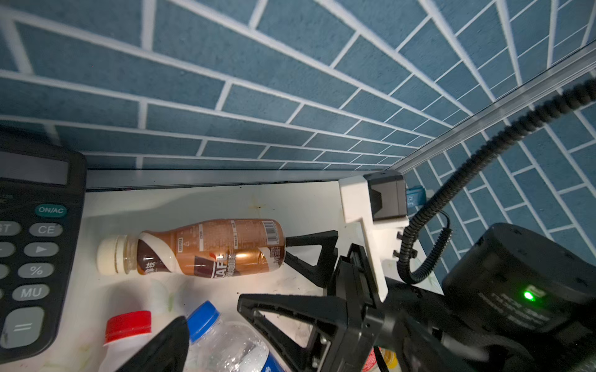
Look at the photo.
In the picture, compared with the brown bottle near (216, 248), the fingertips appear lower.
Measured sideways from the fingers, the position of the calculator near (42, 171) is 197 mm to the left.
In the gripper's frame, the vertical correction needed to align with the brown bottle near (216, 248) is 37 mm down.
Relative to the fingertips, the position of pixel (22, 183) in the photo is higher.
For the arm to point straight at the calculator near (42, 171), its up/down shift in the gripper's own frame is 35 mm up.
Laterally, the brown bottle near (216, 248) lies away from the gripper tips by 68 mm to the left.
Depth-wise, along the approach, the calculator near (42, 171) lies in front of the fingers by 102 mm.
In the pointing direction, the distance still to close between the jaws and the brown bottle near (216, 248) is 98 mm.
